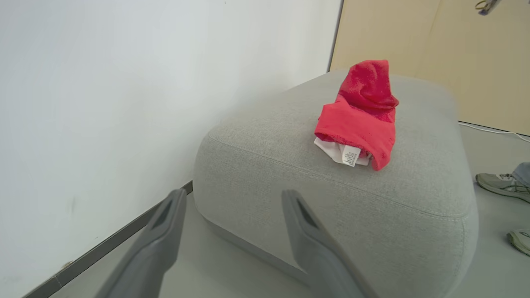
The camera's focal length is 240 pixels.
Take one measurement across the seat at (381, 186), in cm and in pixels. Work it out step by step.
Physical size ≈ 48.7 cm
Endpoints: (222, 121), (478, 226)
Apparent size = √((478 − 222)² + (226 − 121)²) = 277 px
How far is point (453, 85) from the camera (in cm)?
143.9
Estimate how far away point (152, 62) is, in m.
0.580
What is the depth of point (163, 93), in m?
0.639
